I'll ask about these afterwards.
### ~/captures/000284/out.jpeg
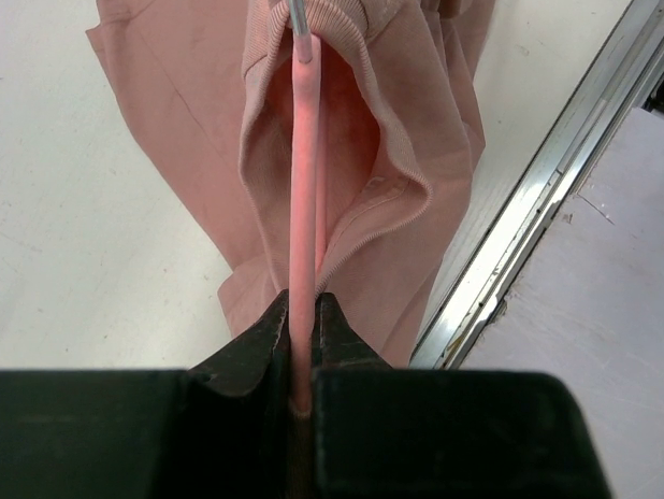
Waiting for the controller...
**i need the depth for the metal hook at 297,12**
The camera is 10.6 cm from the metal hook at 297,12.

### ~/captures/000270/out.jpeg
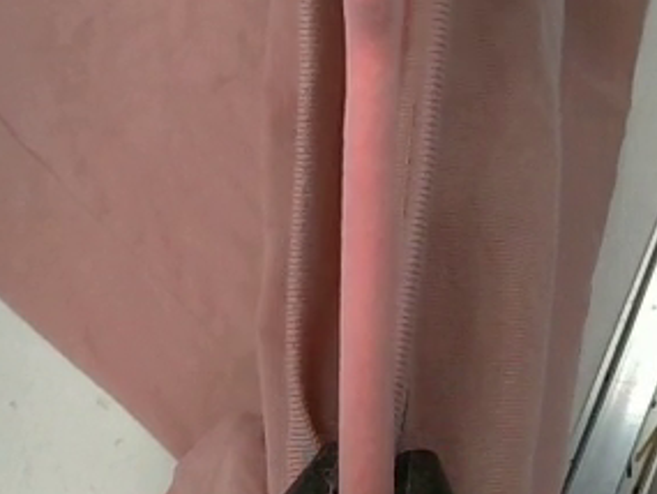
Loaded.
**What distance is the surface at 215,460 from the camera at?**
It's roughly 40.2 cm from the lens.

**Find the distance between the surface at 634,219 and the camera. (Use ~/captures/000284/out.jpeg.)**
I'd estimate 36.6 cm.

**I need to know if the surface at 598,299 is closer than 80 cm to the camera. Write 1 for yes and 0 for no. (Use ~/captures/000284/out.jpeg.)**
1

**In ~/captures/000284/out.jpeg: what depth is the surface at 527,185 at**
38.0 cm.

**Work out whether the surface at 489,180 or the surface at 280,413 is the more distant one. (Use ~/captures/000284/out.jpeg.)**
The farther one is the surface at 489,180.

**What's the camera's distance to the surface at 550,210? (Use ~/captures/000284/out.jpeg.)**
37.6 cm from the camera.

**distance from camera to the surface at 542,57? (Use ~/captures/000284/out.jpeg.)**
Maybe 38.2 cm.

